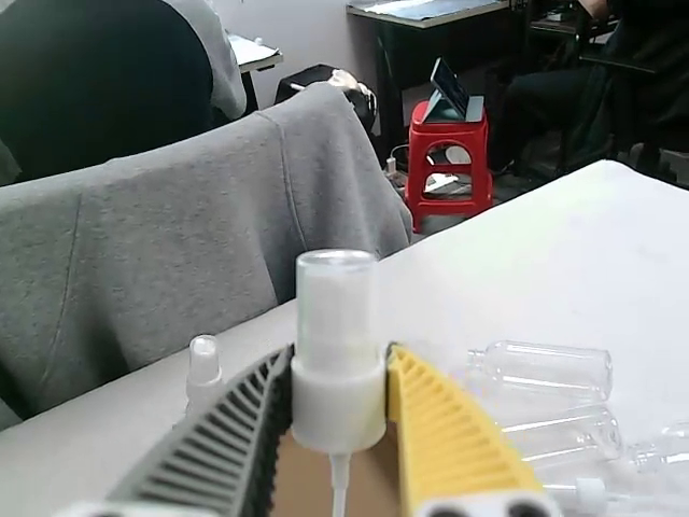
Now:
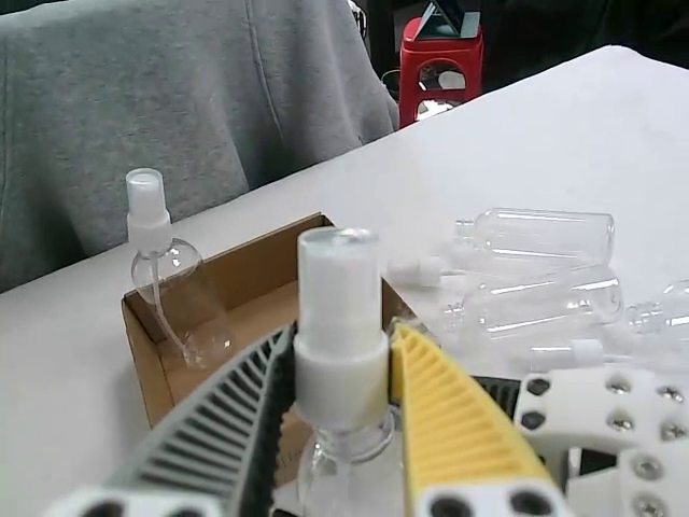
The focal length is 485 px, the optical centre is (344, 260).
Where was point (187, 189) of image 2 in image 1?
[223, 307]
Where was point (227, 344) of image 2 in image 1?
hidden
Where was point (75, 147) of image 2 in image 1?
[129, 278]
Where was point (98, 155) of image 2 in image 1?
[148, 284]
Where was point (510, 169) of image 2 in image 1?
[517, 292]
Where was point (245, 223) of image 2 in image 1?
[276, 340]
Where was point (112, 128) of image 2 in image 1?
[162, 262]
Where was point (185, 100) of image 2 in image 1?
[226, 234]
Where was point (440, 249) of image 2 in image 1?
[456, 376]
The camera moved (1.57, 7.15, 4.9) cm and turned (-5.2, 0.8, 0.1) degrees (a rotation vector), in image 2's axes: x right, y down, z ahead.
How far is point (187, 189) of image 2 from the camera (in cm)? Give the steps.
Same point in image 1: (223, 307)
Lens distortion: small
Corrected for the turn = (223, 307) rotated by (5.2, -0.8, -0.1) degrees = (216, 263)
Parallax in y = 263 - 189 = 74 px
Pixels from centre = 263 - 260 = 3 px
Depth = (focal length * move down - pixels from centre * move ahead) / parallax = (485 * 7.15 - 3 * 4.9) / 74 = (3467.75 - 14.7) / 74 = 3453.05 / 74 = 46.7 cm
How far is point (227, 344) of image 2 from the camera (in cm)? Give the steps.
Same point in image 1: hidden, so can't triangulate
Depth by eye: about 33.9 cm
